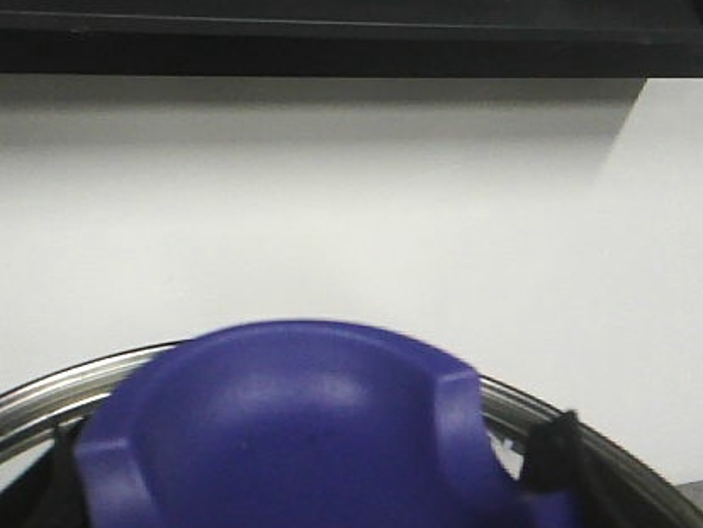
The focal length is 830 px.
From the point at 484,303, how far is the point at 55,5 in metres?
0.287

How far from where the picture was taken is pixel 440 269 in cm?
46.3

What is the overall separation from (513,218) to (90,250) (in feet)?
0.740

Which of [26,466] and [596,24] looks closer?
[26,466]

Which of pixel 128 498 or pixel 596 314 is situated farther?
pixel 596 314

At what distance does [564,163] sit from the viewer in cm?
46.1

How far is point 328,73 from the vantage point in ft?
1.086

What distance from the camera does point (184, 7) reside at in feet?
0.999

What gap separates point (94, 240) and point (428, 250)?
176 mm

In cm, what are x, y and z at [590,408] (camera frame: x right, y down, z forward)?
(15.3, 9.2, 54.8)

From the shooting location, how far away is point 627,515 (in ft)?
0.314

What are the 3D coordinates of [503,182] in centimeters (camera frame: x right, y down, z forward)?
(8.2, -4.4, 45.4)

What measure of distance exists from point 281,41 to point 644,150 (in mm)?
250

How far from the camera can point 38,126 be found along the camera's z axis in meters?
0.358

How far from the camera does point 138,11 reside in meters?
0.298

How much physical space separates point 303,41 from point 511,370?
0.892 ft

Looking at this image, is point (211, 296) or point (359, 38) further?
point (211, 296)

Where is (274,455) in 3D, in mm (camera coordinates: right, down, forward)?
(-12, 29, 126)

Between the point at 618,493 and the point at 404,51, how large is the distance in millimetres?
262

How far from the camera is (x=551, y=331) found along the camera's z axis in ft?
1.666

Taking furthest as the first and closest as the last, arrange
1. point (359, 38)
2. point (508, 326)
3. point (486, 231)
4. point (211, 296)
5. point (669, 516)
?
point (508, 326) → point (486, 231) → point (211, 296) → point (359, 38) → point (669, 516)

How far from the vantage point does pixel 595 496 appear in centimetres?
10.3

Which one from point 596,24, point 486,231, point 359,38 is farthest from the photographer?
point 486,231
